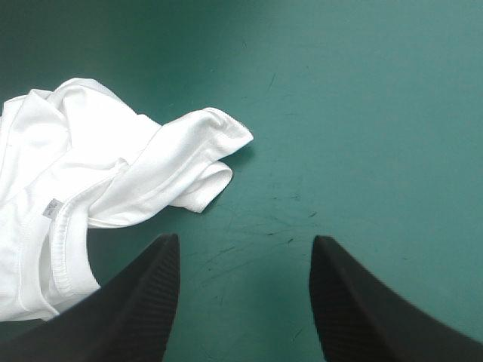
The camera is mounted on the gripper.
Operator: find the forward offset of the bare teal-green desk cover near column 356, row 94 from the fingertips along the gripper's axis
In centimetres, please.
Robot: 27.9 cm in the pointing direction.
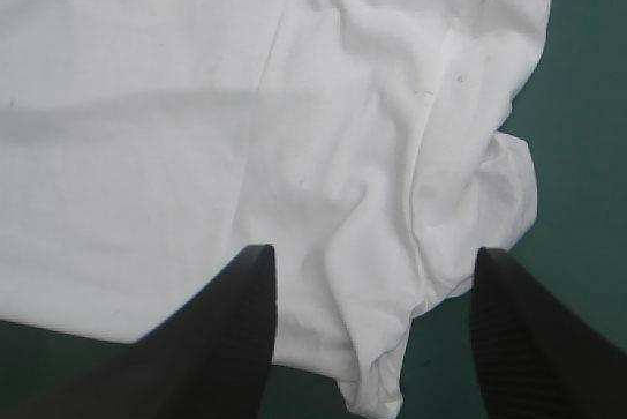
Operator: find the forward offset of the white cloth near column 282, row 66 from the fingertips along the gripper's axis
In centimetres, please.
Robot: 26.7 cm in the pointing direction.
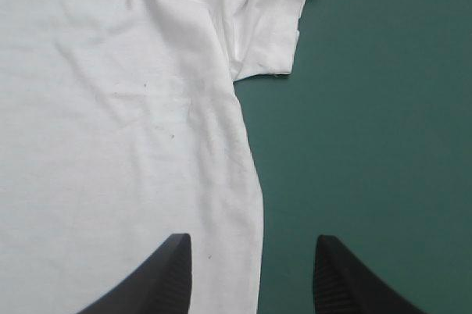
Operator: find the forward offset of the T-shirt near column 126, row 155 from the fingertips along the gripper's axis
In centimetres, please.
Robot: 21.3 cm in the pointing direction.
